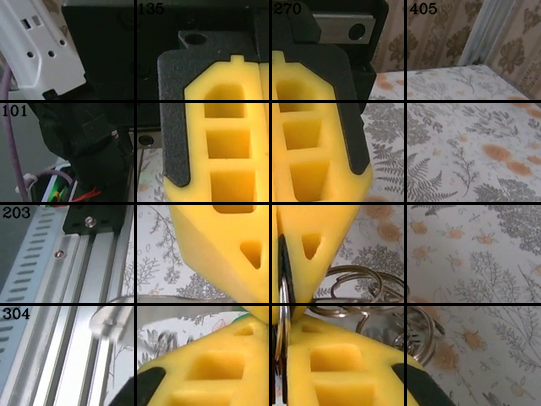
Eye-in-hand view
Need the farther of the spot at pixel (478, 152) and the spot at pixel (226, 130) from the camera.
The spot at pixel (478, 152)
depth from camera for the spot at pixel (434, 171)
486 millimeters
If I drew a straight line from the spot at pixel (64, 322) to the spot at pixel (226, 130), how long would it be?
359 millimeters
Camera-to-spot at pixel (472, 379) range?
298 millimeters
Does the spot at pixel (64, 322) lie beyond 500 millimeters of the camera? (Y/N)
N
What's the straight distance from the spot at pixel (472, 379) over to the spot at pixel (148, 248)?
363 millimeters
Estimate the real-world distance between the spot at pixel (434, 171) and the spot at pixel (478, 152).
94 millimeters
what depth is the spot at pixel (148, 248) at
398 millimeters
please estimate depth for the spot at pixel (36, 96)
341 millimeters
